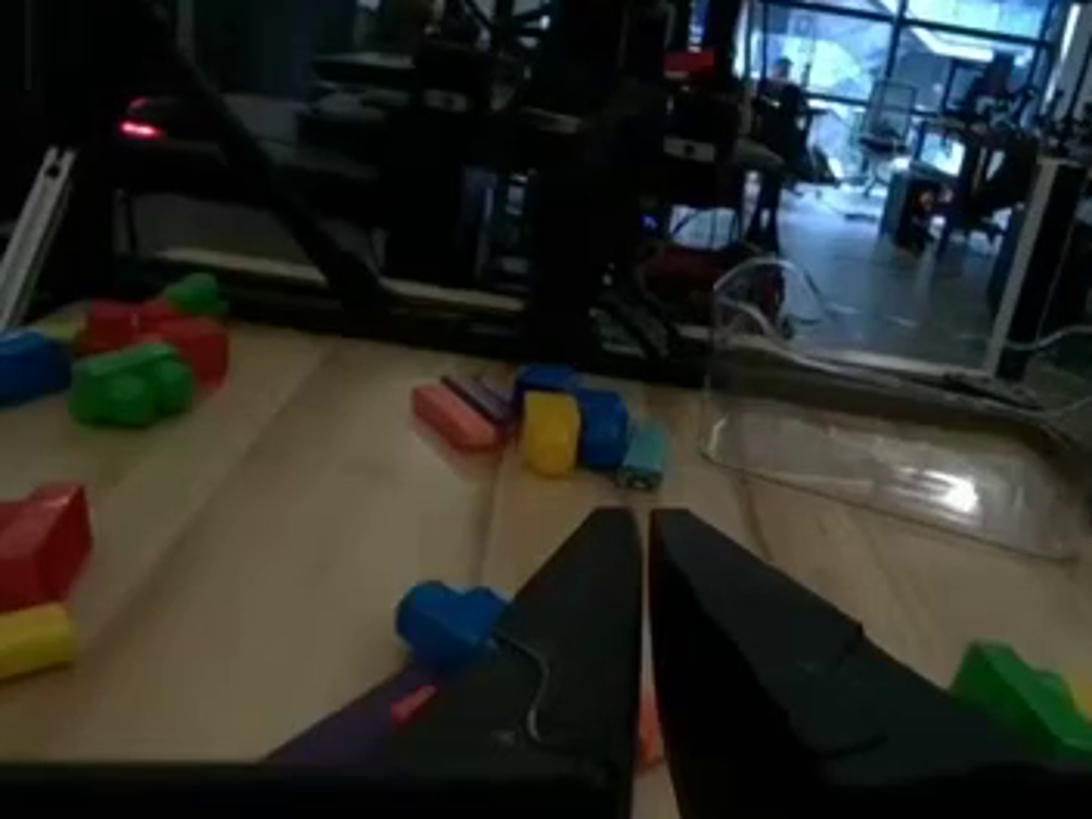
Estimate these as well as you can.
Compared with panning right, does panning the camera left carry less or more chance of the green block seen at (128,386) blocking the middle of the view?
more
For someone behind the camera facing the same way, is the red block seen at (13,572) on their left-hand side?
yes
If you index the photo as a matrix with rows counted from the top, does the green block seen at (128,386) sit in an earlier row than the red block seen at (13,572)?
yes
